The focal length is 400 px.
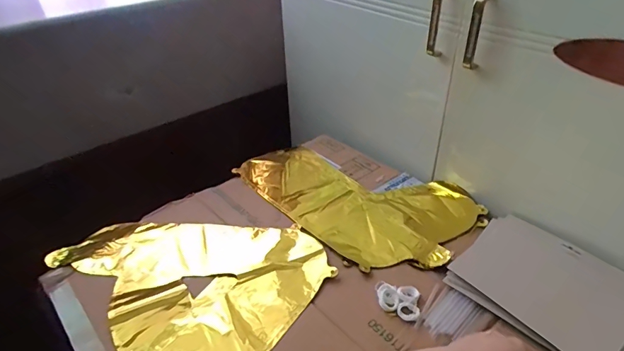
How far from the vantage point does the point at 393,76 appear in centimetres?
136.2

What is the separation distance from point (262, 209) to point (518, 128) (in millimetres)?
420

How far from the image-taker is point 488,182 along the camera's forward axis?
66.2cm

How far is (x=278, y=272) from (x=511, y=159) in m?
0.395

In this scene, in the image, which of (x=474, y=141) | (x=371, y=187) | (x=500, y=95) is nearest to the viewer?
(x=500, y=95)

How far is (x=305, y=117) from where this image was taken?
1196 mm

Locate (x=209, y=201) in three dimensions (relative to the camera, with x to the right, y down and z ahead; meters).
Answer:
(-0.185, 0.046, 0.723)

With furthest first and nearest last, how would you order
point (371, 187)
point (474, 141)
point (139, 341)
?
1. point (371, 187)
2. point (474, 141)
3. point (139, 341)

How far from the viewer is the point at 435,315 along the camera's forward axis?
0.503m

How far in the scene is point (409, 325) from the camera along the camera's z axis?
1.630ft

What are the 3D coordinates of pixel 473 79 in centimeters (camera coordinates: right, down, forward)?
(24.3, -14.4, 60.6)

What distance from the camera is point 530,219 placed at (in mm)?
613

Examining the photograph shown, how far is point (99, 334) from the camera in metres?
0.508

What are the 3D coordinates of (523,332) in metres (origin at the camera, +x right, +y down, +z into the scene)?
(0.255, 0.189, 0.485)

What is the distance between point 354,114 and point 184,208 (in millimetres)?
770

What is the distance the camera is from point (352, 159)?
0.812 m

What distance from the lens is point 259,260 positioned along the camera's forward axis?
598mm

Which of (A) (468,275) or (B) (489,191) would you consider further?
(B) (489,191)

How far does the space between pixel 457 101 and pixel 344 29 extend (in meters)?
0.628

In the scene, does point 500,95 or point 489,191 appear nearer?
point 500,95

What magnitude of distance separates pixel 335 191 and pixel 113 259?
0.373m

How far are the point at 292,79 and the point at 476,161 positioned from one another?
1.972ft

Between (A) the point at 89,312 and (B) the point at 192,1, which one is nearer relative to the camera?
(A) the point at 89,312
